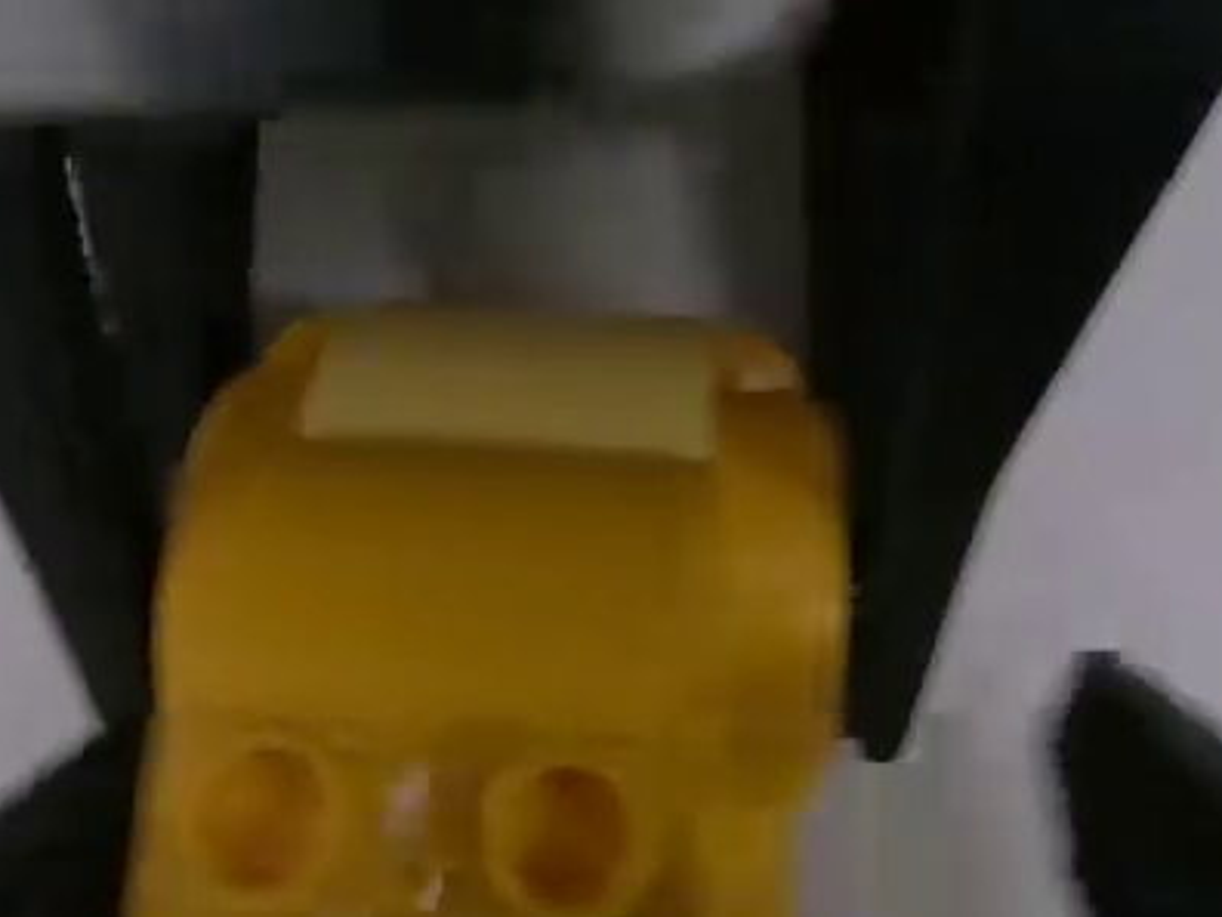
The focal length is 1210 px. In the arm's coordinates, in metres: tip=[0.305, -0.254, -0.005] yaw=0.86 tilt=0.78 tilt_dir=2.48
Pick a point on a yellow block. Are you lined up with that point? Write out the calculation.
Yellow block: at (498, 640)
Going straight down, the gripper lands at: (659, 717)
Offset right in the image ≈ -0.009 m
Offset up in the image ≈ 0.006 m
Image right, in the arm's axes = (cos(yaw), sin(yaw)) = (cos(0.86), sin(0.86)) = (0.652, 0.758)
Image up, in the arm's axes = (-sin(yaw), cos(yaw)) = (-0.758, 0.652)
Move = offset right × image right + offset up × image up = -0.009 × (0.652, 0.758) + 0.006 × (-0.758, 0.652) = (-0.010, -0.003) m
Target = tip + move = (0.305, -0.254) + (-0.010, -0.003) = (0.295, -0.257) m
Length of the move = √((-0.010)² + (-0.003)²) = 0.010 m
Lined up (within 0.02 m)? 0.010 < 0.02, so yes
